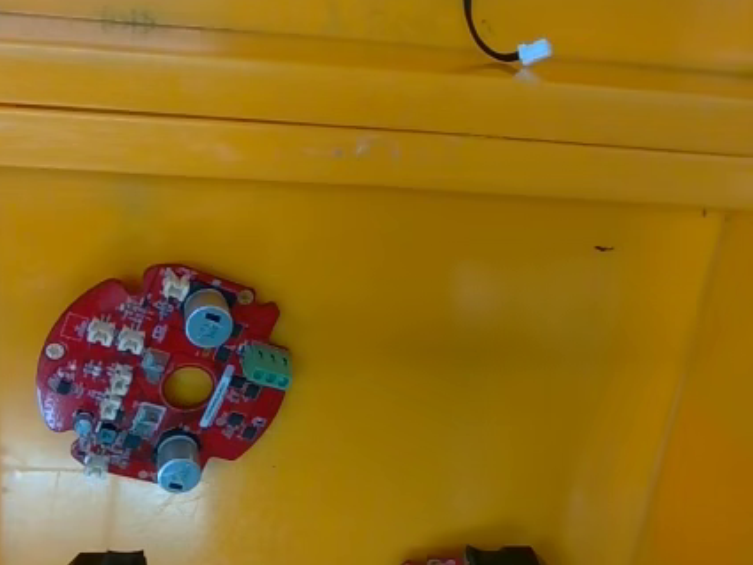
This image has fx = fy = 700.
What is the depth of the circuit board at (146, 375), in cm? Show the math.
Real span ≈ 8.6 cm
Endpoints: (39, 406), (266, 342)
Span in the image = √((266 − 39)² + (406 − 342)²) = 236 px
Depth = focal length × real span / span in the image = 700 × 8.6 / 236 = 25.5 cm
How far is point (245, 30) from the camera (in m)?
0.232
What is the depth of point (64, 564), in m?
0.298
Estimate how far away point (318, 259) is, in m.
0.257
